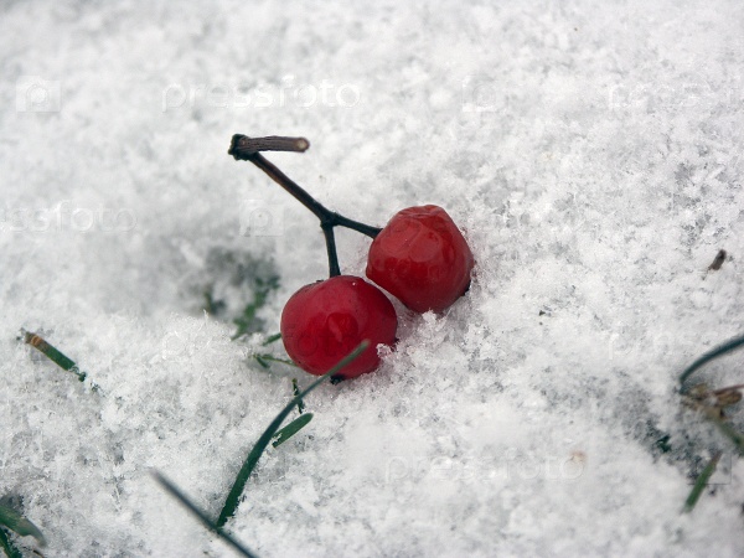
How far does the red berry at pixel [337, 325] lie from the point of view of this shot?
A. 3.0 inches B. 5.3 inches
A

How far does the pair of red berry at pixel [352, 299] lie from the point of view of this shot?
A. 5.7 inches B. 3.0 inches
B

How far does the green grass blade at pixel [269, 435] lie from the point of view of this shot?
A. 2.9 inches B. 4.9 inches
A

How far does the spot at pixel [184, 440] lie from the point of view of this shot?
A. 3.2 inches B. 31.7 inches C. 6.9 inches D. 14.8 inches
A

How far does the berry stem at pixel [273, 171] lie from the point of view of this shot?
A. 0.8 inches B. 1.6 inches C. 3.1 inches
C

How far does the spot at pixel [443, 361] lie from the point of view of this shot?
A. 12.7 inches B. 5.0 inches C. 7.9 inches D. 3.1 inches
D

